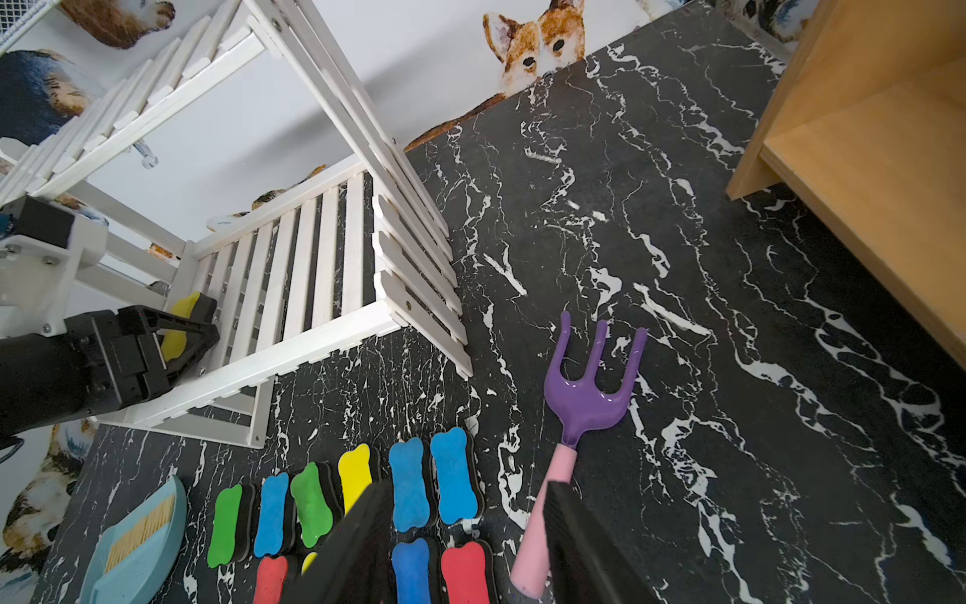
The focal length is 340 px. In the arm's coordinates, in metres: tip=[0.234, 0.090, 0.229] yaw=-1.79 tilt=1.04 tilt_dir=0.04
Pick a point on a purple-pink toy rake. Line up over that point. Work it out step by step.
Purple-pink toy rake: pixel (588, 409)
Where the gripper would land: (578, 511)
Gap right in the image: about 0.021 m
Gap up in the image: about 0.070 m
Image right, in the arm's axes = (cos(yaw), sin(yaw)) = (cos(-1.79), sin(-1.79)) = (-0.217, -0.976)
Image up, in the arm's axes = (-sin(yaw), cos(yaw)) = (0.976, -0.217)
Move = gap right * image right + gap up * image up = 0.021 * (-0.217, -0.976) + 0.070 * (0.976, -0.217) = (0.064, -0.036) m
Goal = tip + move = (0.234, 0.090) + (0.064, -0.036) = (0.298, 0.054) m
Length of the move = sqrt(0.064^2 + (-0.036)^2) = 0.073 m
Already lined up (within 0.02 m)? 0.073 >= 0.02, so no
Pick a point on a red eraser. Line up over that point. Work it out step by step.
Red eraser: pixel (468, 562)
Where the gripper would land: (578, 511)
Gap right in the image: about -0.086 m
Gap up in the image: about -0.034 m
Image right, in the arm's axes = (cos(yaw), sin(yaw)) = (cos(-1.79), sin(-1.79)) = (-0.217, -0.976)
Image up, in the arm's axes = (-sin(yaw), cos(yaw)) = (0.976, -0.217)
Move = gap right * image right + gap up * image up = -0.086 * (-0.217, -0.976) + (-0.034) * (0.976, -0.217) = (-0.015, 0.091) m
Goal = tip + move = (0.234, 0.090) + (-0.015, 0.091) = (0.219, 0.181) m
Length of the move = sqrt((-0.015)^2 + 0.091^2) = 0.092 m
Already lined up (within 0.02 m)? 0.092 >= 0.02, so no
